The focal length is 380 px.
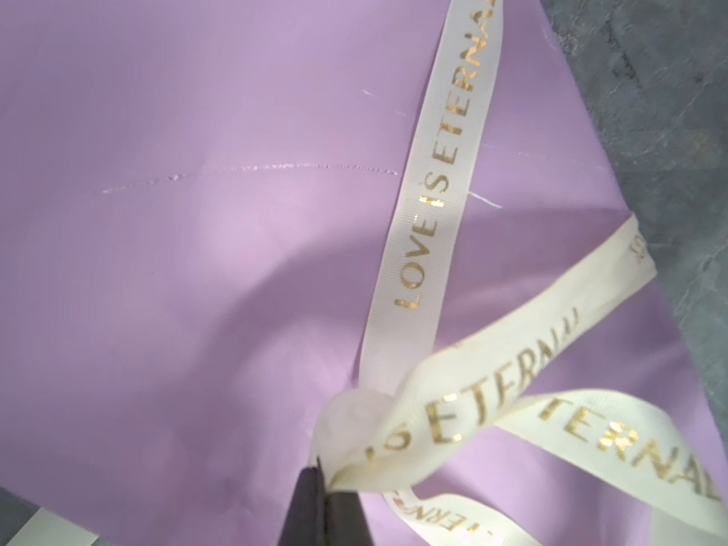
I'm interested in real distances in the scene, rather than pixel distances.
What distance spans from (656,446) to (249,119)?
0.14 meters

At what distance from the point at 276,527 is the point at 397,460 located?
9.4cm

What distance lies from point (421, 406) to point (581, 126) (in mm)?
130

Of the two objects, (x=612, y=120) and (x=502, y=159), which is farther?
(x=612, y=120)

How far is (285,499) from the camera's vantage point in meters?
0.15

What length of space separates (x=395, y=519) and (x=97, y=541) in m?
0.12

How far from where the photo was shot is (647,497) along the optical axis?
11.6 cm

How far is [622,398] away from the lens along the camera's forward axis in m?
0.11

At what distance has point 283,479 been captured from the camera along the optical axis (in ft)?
0.48

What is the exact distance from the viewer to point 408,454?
0.281 ft

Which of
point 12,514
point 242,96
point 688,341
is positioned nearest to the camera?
point 242,96

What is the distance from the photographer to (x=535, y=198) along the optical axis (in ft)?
0.51

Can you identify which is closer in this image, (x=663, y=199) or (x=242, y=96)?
(x=242, y=96)

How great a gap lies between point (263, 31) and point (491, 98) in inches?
3.30

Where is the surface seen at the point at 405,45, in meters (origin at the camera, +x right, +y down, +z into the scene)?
(0.013, -0.074, 0.137)

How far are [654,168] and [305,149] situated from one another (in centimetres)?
17.7

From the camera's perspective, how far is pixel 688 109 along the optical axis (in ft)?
0.69

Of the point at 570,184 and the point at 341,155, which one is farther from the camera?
the point at 570,184

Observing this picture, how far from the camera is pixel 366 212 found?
0.437 ft

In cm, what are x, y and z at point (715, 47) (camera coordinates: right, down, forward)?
(17.3, -10.6, 21.6)

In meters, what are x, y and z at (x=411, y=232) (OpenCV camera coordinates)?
(0.015, -0.013, 0.137)

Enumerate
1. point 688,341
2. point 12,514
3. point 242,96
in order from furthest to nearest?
point 688,341, point 12,514, point 242,96

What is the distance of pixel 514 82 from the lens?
0.15 m
